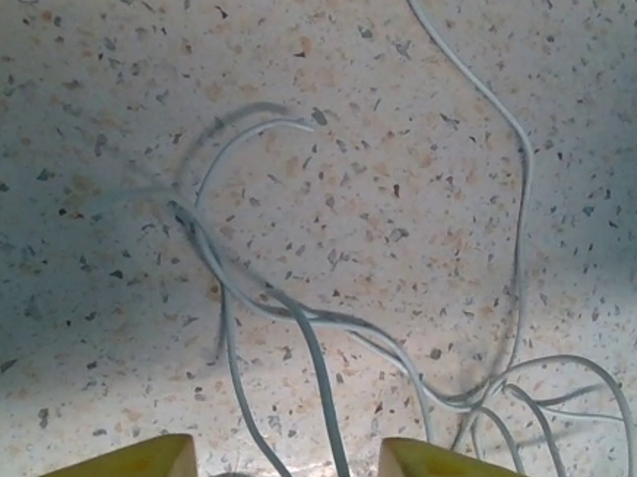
> Tell me the distance from the viewpoint to the point at (412, 191). In inches, please. Roughly is fine.
about 6 inches
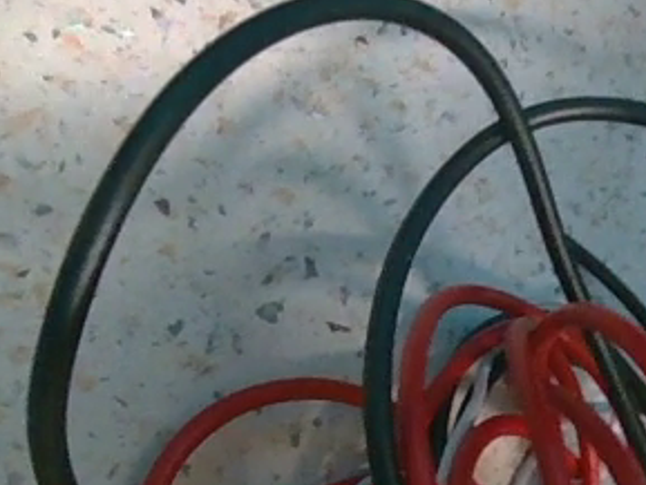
> Tell me the distance from the viewpoint to the point at (557, 398). In inches, please. Roughly is fine.
about 4 inches
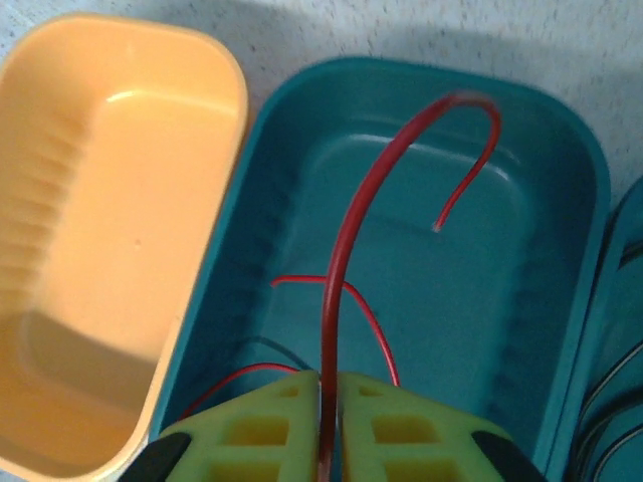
> Tell me the distance from the viewpoint to the point at (208, 54). In inches, please. Roughly is fine.
about 9 inches
